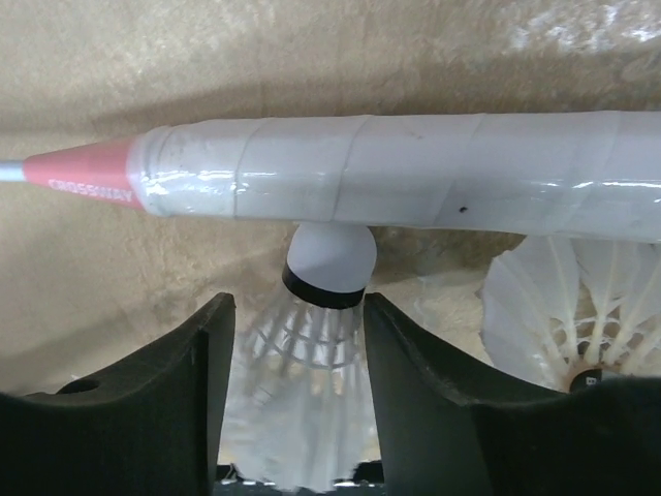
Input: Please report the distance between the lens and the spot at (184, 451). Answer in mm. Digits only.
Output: 82
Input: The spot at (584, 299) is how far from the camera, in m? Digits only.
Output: 0.145
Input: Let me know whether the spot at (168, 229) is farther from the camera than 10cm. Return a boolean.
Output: true
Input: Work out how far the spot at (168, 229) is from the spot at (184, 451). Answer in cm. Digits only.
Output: 10.1
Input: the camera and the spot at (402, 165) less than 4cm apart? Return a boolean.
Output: false
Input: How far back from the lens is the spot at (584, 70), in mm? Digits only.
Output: 107
